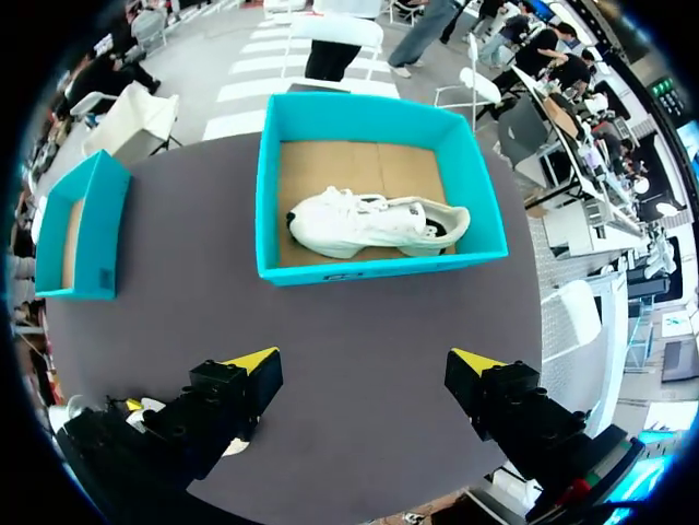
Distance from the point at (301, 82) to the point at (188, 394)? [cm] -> 126.7 centimetres
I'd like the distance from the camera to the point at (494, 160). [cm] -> 56.8 centimetres
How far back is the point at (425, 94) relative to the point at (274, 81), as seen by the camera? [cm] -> 36.1 centimetres
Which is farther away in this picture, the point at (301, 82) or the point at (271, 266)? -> The point at (301, 82)
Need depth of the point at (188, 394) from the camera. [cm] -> 5.4 centimetres
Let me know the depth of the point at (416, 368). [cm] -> 40.8 centimetres
